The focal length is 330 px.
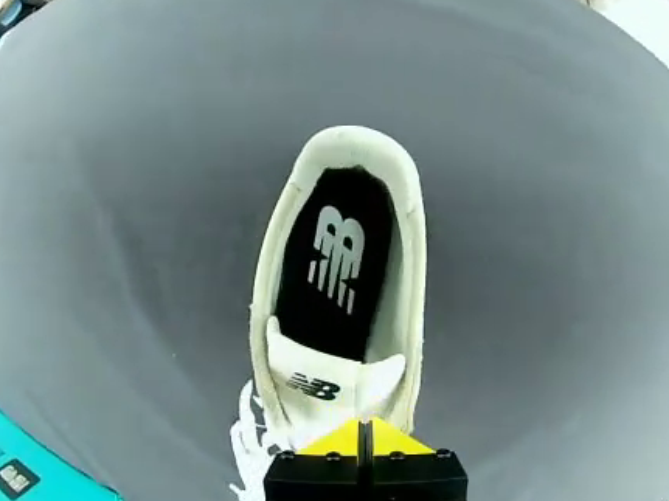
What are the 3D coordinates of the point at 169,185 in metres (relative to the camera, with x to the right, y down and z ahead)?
(-0.131, -0.055, 0.235)

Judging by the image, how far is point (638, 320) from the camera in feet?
0.70

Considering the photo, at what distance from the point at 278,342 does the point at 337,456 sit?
0.05 m

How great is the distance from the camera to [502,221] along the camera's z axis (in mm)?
224

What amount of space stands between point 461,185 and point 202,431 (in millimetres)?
280

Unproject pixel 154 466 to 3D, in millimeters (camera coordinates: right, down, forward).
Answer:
(-174, 188, 220)

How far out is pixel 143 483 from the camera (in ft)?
0.72

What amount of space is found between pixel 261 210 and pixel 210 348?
10.8cm

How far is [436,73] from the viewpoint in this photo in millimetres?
234

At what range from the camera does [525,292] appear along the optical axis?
0.22 m

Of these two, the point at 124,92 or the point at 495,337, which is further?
the point at 124,92

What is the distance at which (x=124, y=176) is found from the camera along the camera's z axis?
0.780 feet

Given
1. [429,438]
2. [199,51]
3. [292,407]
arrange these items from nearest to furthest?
[292,407], [429,438], [199,51]

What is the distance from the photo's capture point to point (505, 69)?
233 millimetres

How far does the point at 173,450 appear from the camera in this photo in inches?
8.69

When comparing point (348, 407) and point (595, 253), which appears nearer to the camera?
point (348, 407)

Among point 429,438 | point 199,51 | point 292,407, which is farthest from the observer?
point 199,51

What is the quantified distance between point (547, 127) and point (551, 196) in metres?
0.06

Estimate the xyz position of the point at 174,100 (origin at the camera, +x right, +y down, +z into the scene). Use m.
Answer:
(-0.140, -0.134, 0.240)

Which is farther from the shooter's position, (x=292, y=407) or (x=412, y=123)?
(x=412, y=123)

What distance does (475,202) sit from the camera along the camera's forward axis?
22.6cm

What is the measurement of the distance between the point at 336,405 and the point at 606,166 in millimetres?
312

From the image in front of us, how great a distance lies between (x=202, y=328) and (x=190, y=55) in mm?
243
